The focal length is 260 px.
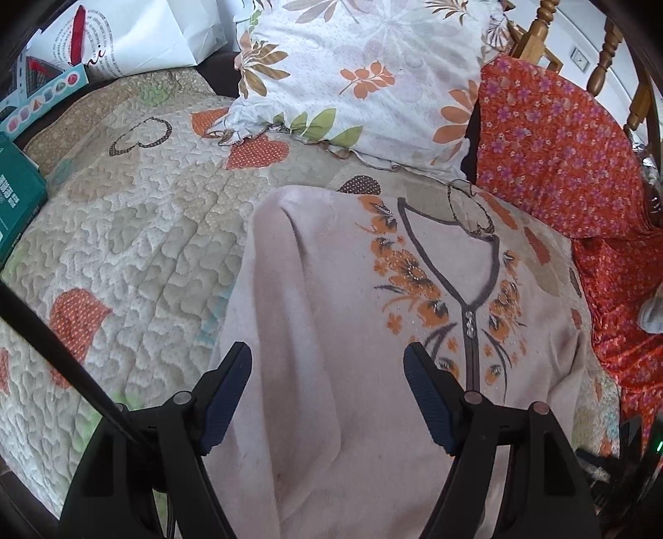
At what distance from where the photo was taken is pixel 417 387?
88 millimetres

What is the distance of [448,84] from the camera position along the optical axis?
0.899 ft

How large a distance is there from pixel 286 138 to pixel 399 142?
0.174 m

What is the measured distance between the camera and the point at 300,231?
257mm

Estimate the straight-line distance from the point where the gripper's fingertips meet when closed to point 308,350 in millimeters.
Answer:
66

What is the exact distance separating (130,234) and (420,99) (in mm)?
416

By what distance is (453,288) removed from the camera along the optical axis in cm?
26.9

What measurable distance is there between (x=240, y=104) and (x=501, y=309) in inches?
19.04

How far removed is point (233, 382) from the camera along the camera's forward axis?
8.9cm

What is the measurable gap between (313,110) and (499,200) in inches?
17.04

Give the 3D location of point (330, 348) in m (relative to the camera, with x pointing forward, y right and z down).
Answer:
(0.206, 0.002, 0.059)

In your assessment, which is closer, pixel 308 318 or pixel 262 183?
pixel 308 318

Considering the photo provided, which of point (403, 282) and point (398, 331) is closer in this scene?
point (398, 331)

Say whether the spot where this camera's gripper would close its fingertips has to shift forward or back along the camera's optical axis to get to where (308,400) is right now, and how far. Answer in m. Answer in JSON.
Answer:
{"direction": "forward", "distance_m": 0.039}

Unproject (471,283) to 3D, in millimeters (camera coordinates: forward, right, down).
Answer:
(277, 176, 7)

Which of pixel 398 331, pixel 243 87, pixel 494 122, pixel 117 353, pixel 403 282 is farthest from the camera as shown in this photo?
pixel 494 122

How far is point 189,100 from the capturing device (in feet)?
1.170

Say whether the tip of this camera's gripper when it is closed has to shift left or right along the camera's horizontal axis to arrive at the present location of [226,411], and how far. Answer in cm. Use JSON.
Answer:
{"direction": "left", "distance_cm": 3.7}

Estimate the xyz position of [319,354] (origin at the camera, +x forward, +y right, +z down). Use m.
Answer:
(0.192, -0.007, 0.060)

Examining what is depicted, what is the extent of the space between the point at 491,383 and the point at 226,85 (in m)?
0.660

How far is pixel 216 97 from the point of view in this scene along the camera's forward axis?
386 millimetres

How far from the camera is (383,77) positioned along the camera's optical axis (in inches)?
11.13

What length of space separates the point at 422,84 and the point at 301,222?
28.5 centimetres

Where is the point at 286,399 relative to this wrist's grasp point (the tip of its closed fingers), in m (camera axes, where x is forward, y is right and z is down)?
(0.034, -0.029, 0.052)

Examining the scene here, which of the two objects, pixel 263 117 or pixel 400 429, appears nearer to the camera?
pixel 400 429

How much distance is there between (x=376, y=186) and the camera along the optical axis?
336 mm

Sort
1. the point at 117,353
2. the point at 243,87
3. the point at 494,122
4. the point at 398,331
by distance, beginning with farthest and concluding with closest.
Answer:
the point at 494,122, the point at 243,87, the point at 398,331, the point at 117,353
